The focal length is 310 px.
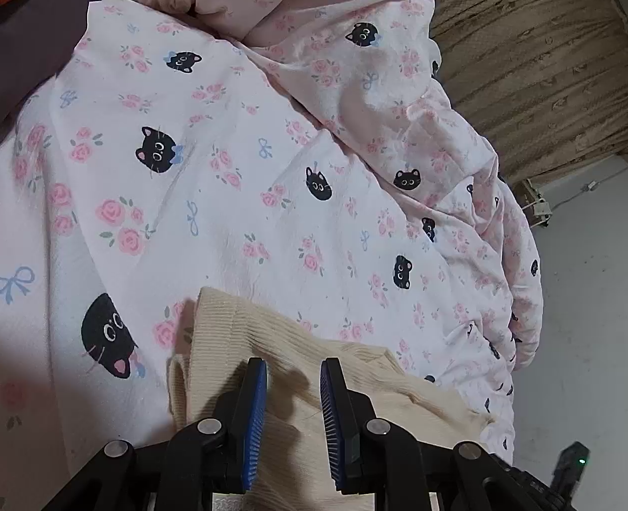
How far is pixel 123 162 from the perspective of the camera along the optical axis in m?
0.129

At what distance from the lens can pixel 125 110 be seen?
14.5 cm

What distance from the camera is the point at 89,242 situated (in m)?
0.101

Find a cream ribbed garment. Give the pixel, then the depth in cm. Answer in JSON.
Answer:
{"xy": [287, 401], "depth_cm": 13.0}

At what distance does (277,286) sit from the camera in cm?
16.9

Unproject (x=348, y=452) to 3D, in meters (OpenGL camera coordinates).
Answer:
(0.010, -0.050, -0.067)

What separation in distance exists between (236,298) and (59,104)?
149mm

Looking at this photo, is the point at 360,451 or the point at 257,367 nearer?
the point at 360,451

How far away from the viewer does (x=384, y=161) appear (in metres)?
0.302

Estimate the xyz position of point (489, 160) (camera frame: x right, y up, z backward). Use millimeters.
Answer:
(246, 138, -366)

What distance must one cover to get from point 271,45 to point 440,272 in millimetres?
316

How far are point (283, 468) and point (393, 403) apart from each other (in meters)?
0.110

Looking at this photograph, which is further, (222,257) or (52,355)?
(222,257)

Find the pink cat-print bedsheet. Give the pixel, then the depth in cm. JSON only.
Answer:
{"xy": [187, 192], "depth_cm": 15.4}

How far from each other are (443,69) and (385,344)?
1918 millimetres

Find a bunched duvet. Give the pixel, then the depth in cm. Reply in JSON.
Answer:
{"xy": [363, 51], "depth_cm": 23.5}

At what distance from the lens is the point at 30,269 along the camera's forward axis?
0.246ft

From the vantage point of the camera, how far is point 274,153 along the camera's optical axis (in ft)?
0.749

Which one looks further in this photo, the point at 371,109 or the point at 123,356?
the point at 371,109

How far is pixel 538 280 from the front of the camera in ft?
1.635
